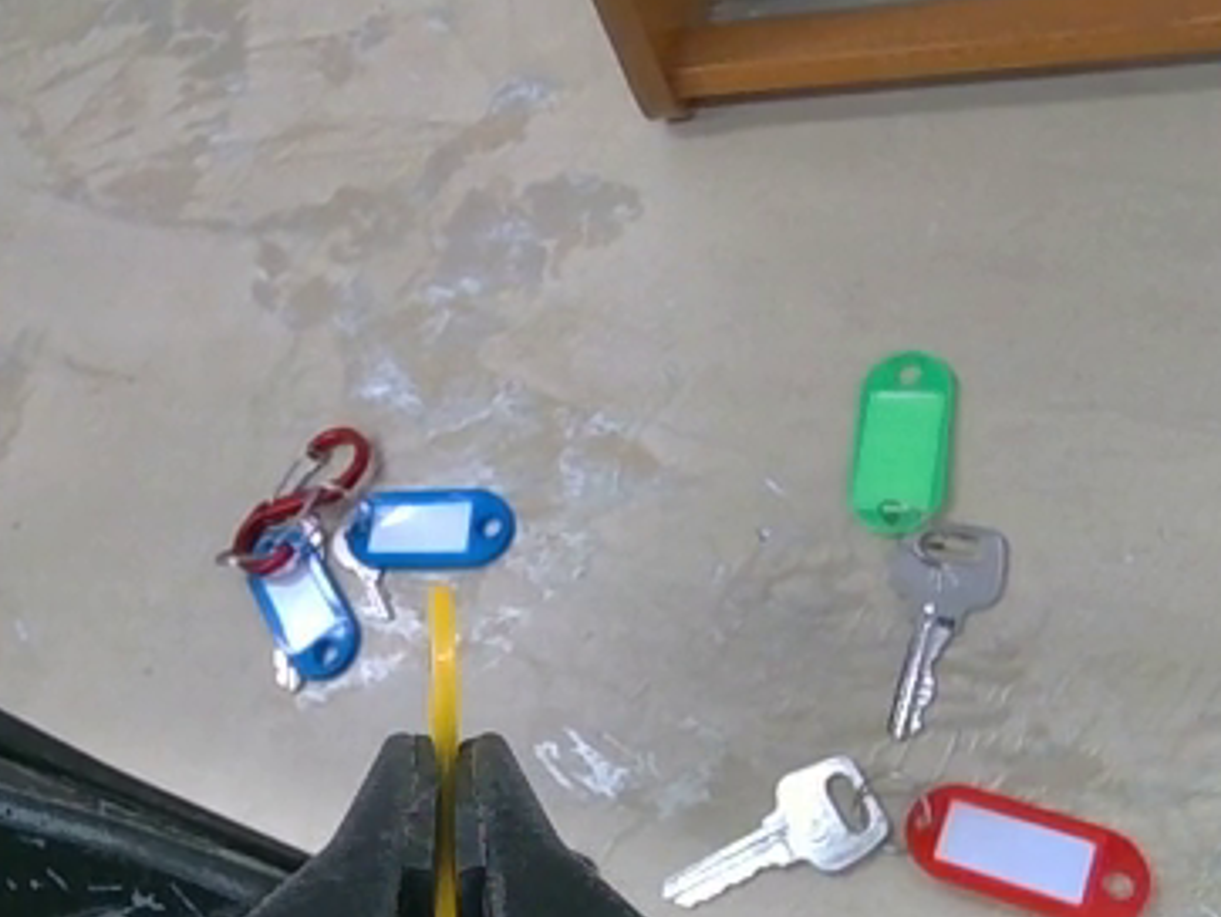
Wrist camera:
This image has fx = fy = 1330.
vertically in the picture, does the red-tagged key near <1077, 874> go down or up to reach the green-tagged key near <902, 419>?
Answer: up
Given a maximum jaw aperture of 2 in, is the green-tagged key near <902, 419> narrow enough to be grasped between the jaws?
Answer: yep
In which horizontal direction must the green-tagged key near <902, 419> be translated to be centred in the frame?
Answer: left
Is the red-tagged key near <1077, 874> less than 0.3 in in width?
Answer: nope
